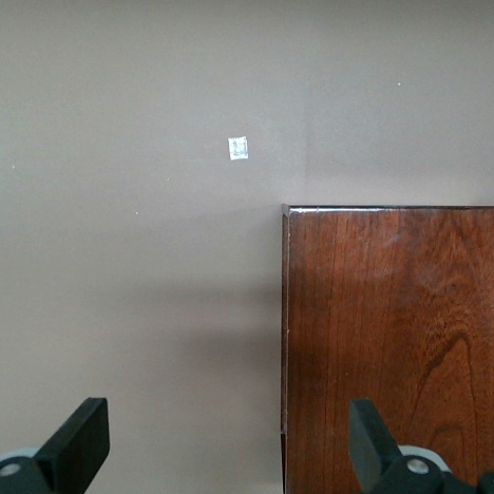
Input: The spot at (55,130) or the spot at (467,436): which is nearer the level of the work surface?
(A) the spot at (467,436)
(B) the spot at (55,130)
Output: B
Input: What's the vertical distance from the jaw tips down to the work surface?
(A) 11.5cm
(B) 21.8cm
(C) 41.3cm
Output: C
